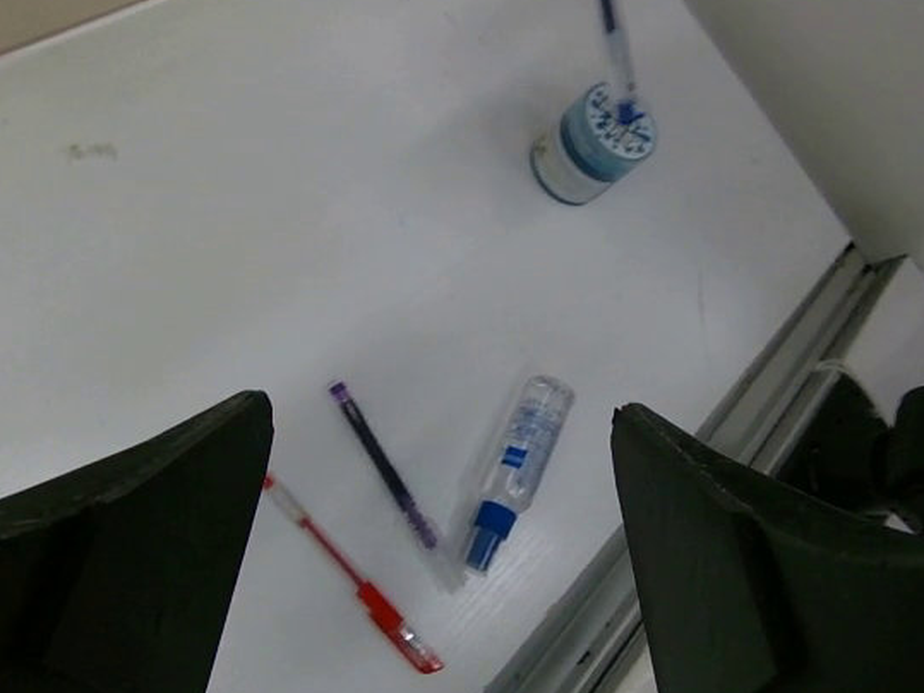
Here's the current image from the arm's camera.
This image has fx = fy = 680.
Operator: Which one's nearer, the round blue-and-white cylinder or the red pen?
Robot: The red pen
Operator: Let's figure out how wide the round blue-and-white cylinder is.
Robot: 7.1 centimeters
